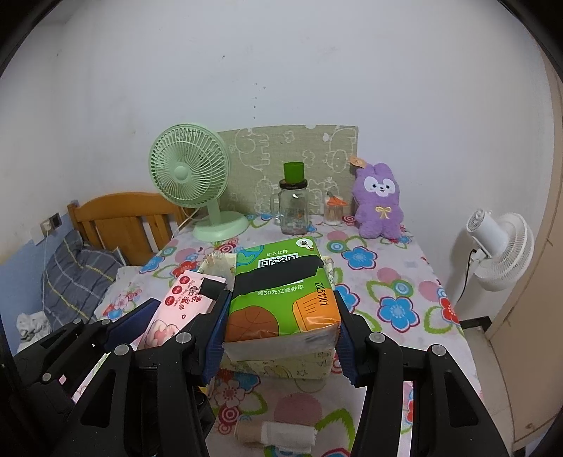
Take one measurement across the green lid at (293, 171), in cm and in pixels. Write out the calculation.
Actual size ≈ 5.4 cm
Edge pixels: (293, 161), (294, 183)
Size in the image = √((294 - 293)² + (183 - 161)²) = 22 px
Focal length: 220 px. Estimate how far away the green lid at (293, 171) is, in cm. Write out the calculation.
Distance = focal length · actual size / size in the image = 220 · 5.4 / 22 = 54.0 cm
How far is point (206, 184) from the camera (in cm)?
46.5
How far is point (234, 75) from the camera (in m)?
0.494
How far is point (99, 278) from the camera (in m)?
0.691
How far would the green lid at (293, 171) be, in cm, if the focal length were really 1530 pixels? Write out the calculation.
Distance = focal length · actual size / size in the image = 1530 · 5.4 / 22 = 375.5 cm
